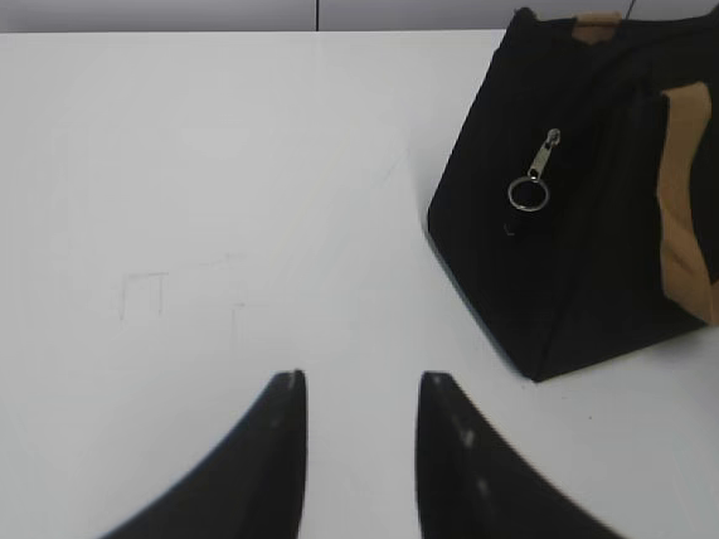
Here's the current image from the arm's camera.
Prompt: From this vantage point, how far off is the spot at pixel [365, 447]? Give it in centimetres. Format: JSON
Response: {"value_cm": 36.9}

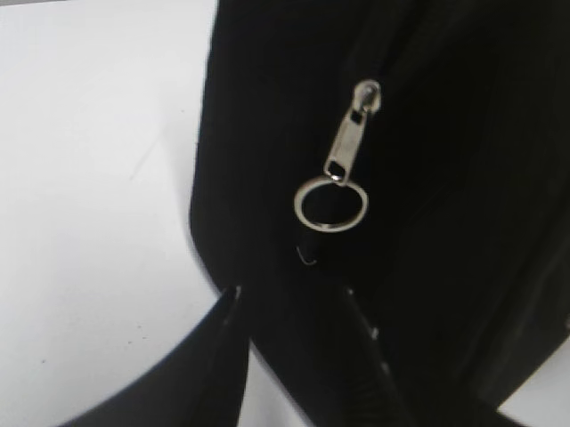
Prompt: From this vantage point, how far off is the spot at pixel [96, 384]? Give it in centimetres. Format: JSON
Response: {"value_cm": 19.7}

